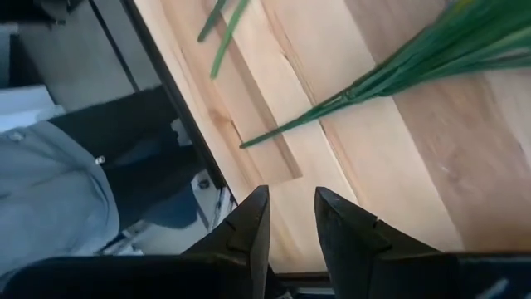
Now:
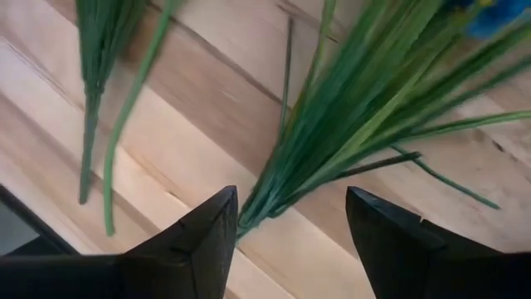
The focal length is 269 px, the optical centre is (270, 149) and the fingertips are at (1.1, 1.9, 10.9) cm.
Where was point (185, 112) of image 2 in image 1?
out of view
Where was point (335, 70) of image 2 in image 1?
out of view
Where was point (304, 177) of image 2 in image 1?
[430, 67]
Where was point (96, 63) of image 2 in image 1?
out of view
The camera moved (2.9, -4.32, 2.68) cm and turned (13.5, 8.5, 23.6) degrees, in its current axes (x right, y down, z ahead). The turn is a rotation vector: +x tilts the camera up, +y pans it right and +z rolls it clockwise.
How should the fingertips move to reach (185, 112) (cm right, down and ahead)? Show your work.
In image 1: out of view, so can't triangulate
Estimated depth ~ 15.2 cm
Right of the camera = (x - centre x) * depth / focal length = (185 - 270) * 15.2 / 269 = -4.8 cm
Down from the camera = (y - centre y) * depth / focal length = (112 - 149) * 15.2 / 269 = -2.1 cm
Offset = (right, down, depth) - fingertips = (-4.8, -2.1, 15.2) - (1.1, 1.9, 10.9) = (-5.9, -4.0, 4.3) cm
Is that point where the fingertips would close? no
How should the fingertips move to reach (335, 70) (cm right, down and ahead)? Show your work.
In image 1: out of view, so can't triangulate
Estimated depth ~ 10.2 cm
Right of the camera = (x - centre x) * depth / focal length = (335 - 270) * 10.2 / 269 = 2.5 cm
Down from the camera = (y - centre y) * depth / focal length = (70 - 149) * 10.2 / 269 = -3.0 cm
Offset = (right, down, depth) - fingertips = (2.5, -3.0, 10.2) - (1.1, 1.9, 10.9) = (1.4, -4.9, -0.7) cm
Is that point where the fingertips would close? no
